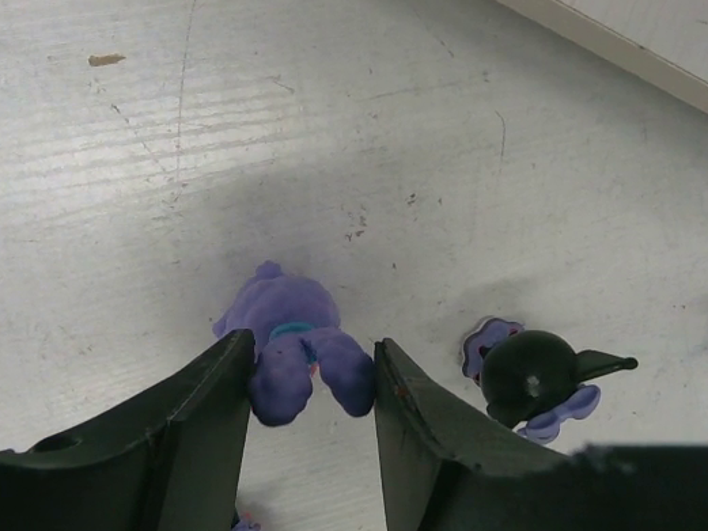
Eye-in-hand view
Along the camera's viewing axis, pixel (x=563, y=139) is 23 cm out.
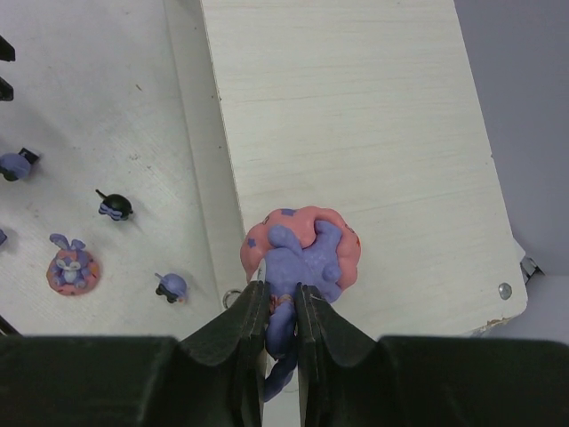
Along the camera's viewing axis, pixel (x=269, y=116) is 22 cm out.
